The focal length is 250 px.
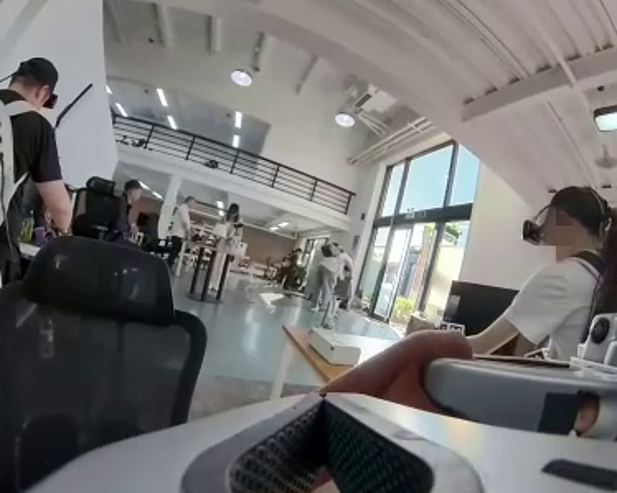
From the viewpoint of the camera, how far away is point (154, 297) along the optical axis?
560 millimetres

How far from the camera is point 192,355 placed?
58.9cm

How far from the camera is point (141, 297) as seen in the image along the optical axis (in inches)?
21.17

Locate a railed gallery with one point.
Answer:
(203, 154)

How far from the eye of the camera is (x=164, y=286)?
58.6cm

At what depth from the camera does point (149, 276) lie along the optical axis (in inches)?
22.14

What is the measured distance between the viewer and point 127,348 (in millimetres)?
482
